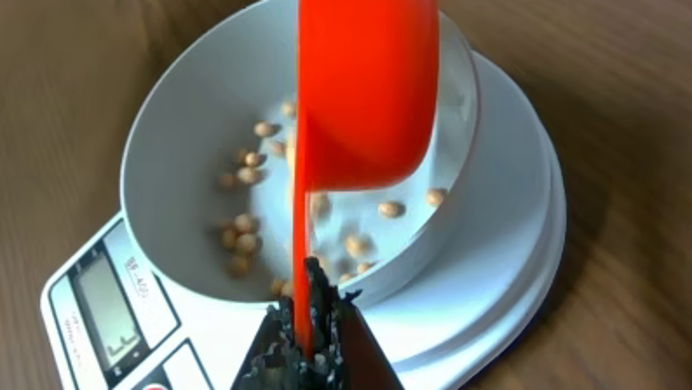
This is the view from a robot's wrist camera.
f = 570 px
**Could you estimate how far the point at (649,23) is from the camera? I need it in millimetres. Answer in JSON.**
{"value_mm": 252}

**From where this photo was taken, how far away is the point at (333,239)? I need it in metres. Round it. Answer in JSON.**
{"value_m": 0.19}

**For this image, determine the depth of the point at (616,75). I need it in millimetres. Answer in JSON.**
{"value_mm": 245}

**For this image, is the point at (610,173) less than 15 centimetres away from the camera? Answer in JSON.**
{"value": false}

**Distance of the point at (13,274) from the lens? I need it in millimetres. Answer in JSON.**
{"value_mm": 295}

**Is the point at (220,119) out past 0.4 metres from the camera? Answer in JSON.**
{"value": false}

